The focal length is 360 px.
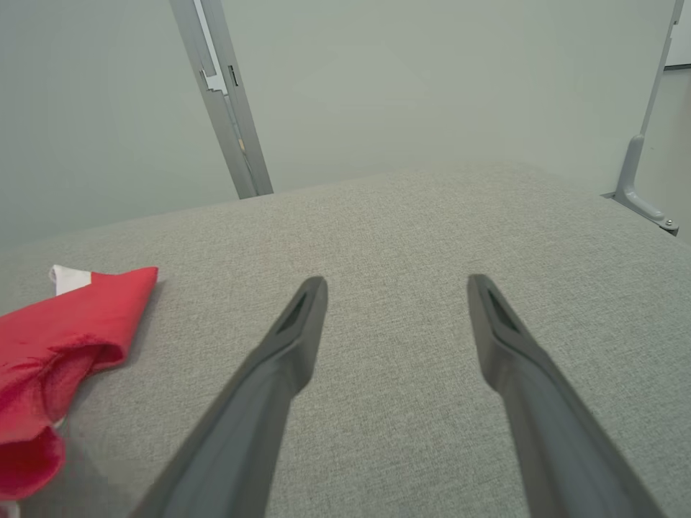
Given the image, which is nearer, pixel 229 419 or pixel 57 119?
pixel 229 419

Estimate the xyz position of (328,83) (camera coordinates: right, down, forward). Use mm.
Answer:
(-33, -350, 704)

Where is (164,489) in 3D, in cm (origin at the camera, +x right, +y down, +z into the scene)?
(-2.8, 3.5, 5.6)

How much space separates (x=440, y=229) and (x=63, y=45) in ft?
2.307

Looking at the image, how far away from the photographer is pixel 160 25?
61.6 centimetres

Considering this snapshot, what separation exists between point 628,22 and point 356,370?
39.34 inches

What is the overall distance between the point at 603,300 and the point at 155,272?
358 millimetres

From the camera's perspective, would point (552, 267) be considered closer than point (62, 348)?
No

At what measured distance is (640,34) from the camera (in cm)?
72.6

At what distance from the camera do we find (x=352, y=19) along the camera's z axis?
25.60 inches

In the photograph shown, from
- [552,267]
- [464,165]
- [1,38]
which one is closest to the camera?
[552,267]

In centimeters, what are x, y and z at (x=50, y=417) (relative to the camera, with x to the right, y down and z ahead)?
(-17.3, 9.4, 21.9)

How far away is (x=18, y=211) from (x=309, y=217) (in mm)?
702

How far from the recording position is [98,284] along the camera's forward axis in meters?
0.297

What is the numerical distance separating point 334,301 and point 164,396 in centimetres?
12.6

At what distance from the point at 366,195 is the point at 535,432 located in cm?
39.7

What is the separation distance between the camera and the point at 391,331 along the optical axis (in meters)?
0.248

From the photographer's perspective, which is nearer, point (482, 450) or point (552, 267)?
point (482, 450)

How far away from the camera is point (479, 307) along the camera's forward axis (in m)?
0.090

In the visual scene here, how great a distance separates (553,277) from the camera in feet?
0.886

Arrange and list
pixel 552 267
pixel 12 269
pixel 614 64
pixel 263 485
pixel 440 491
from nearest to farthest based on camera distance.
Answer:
pixel 263 485
pixel 440 491
pixel 552 267
pixel 12 269
pixel 614 64

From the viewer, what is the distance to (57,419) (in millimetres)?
224

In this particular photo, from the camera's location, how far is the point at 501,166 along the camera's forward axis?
48.9cm
